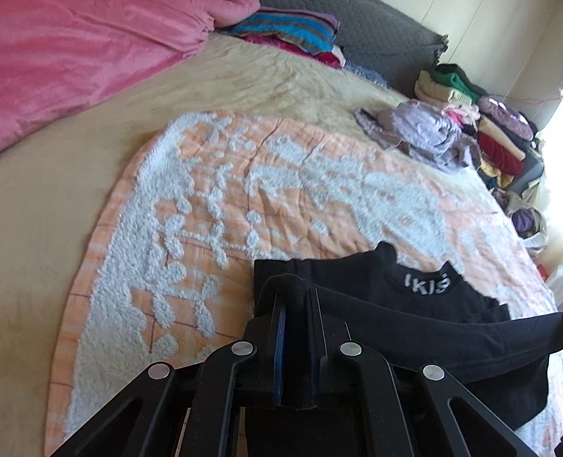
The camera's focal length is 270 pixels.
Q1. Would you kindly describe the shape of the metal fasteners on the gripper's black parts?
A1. The fasteners look round.

Q2. Which one is less deep in the scene, the point at (x=392, y=263) or the point at (x=318, y=267)? Answer in a sentence.
A2. Between the point at (x=392, y=263) and the point at (x=318, y=267), the one that comes first in depth is the point at (x=318, y=267).

Q3. Work out how far the point at (x=457, y=320) is from the camera's viewpoint. Answer in a sentence.
A3. The point at (x=457, y=320) sits 0.266 metres from the camera.

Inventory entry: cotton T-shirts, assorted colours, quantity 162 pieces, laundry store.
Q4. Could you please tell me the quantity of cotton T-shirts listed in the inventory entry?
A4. The entry lists 162 pieces.

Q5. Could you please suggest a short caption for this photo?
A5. Gripper above clothing on a bed

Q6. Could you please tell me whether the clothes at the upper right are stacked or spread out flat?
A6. They are stacked in a pile.

Q7. depth check: the point at (x=143, y=67) vs the black garment at (x=421, y=304), which is farther
Answer in a sentence.
A7. Of the point at (x=143, y=67) and the black garment at (x=421, y=304), the one sitting further away is the point at (x=143, y=67).

Q8. What's the spatial distance between the point at (x=318, y=267) and the black garment at (x=421, y=304)? Answer in a sentence.
A8. The vector from the point at (x=318, y=267) to the black garment at (x=421, y=304) has a length of 0.136 metres.

